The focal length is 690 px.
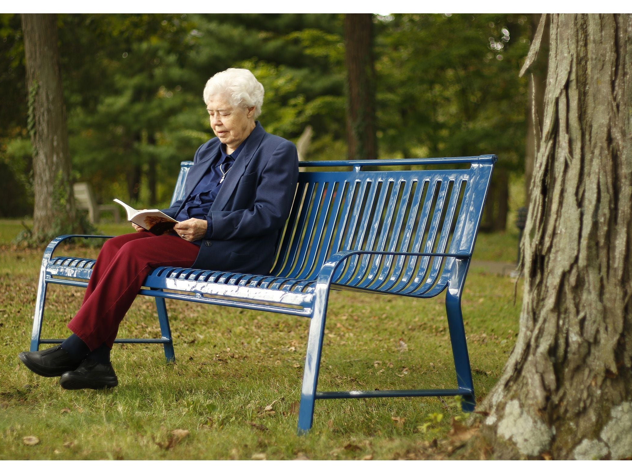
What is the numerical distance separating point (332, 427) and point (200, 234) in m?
1.18

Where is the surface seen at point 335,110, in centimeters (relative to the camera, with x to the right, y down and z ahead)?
(58, -369, 2006)

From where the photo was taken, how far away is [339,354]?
4571 millimetres

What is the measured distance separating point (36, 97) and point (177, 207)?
17.8 feet

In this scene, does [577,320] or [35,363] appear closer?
[577,320]

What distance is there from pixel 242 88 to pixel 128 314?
8.43 feet

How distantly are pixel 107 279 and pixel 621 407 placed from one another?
2.19m

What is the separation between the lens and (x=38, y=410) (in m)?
3.00

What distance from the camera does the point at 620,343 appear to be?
240 cm

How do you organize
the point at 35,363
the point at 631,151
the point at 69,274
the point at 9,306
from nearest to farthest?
the point at 631,151, the point at 35,363, the point at 69,274, the point at 9,306

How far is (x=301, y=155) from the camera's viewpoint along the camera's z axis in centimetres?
1856

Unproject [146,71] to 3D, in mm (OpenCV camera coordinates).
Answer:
(-5317, -5189, 21558)

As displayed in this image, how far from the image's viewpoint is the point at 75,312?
511 cm

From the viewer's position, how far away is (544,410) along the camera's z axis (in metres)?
2.41

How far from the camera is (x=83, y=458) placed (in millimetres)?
2450

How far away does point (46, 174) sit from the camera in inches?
334

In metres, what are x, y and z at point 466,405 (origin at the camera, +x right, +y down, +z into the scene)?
(0.69, 0.77, 3.13)

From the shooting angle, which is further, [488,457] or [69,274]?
[69,274]

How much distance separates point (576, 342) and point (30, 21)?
7975 millimetres

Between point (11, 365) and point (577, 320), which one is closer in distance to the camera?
point (577, 320)

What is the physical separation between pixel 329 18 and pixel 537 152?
1932cm

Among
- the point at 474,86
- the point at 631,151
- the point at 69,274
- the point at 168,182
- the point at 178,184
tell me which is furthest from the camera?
the point at 168,182

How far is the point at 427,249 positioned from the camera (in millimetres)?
3313
